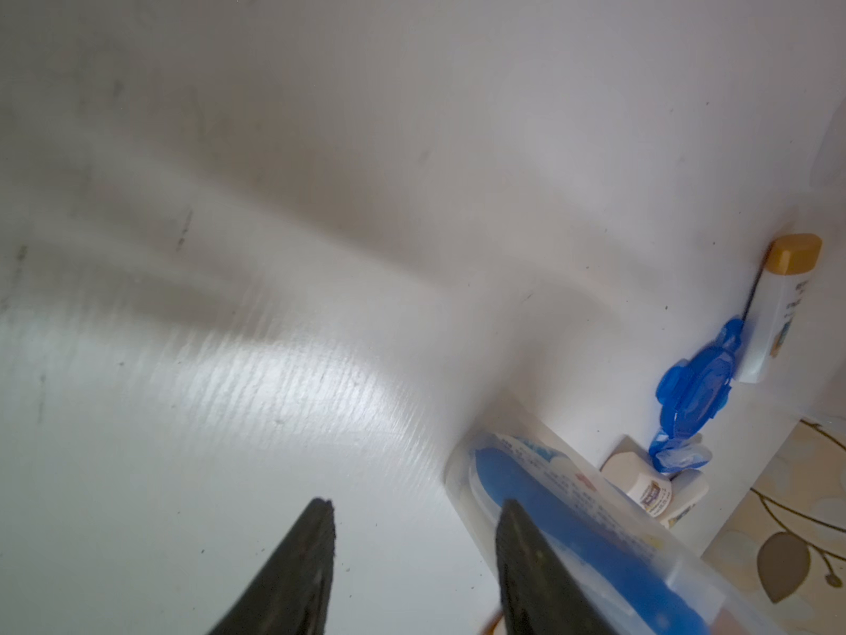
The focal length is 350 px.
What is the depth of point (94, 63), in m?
0.08
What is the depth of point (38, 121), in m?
0.08
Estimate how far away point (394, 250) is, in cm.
12.7
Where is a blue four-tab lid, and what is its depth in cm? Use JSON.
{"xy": [694, 387], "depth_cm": 28.5}
